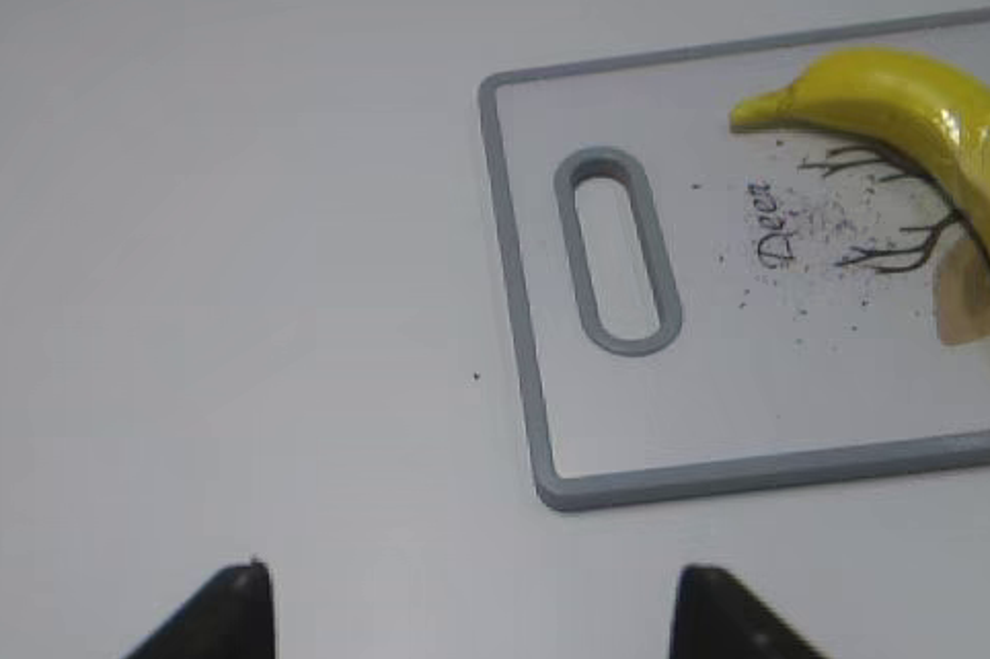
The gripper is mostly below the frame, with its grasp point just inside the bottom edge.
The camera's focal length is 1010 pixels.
The gap from the gripper tips to the board at (541, 323) is around 0.295 metres.
